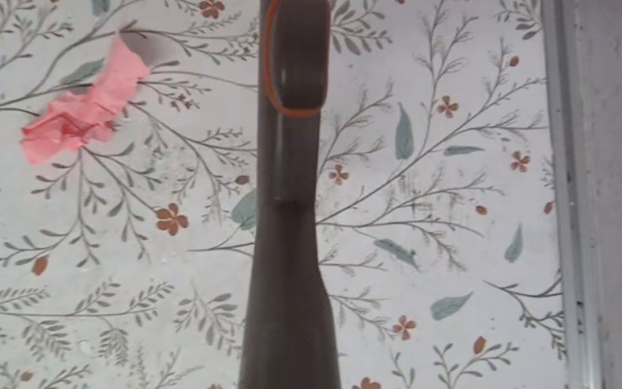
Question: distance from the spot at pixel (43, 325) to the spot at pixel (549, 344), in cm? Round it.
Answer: 33 centimeters.

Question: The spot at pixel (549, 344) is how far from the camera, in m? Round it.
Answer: 0.37 meters.

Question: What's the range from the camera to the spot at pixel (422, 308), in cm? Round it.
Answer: 36 centimeters.

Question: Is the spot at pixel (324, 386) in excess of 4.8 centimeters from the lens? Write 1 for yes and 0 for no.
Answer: 1

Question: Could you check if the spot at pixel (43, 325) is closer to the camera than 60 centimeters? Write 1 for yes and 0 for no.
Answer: 1

